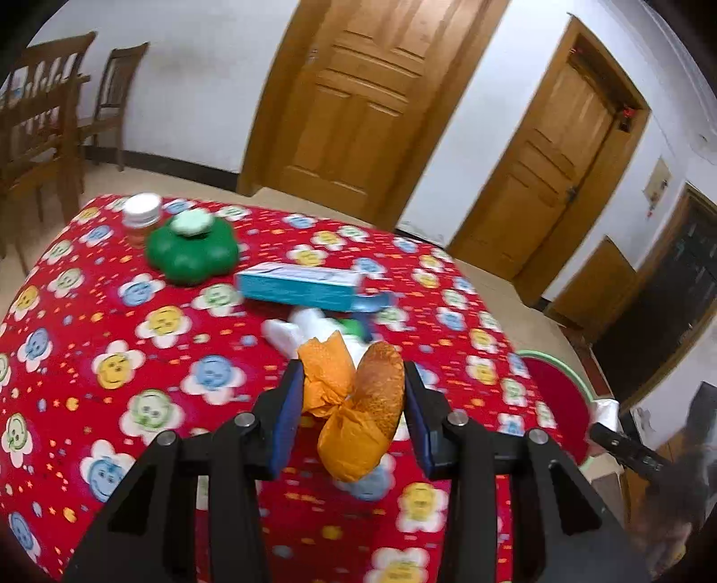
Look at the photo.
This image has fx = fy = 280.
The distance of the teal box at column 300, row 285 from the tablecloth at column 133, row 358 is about 13.2 cm.
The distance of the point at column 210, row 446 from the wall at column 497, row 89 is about 166.4 cm.
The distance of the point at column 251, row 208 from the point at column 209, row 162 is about 143.5 cm.
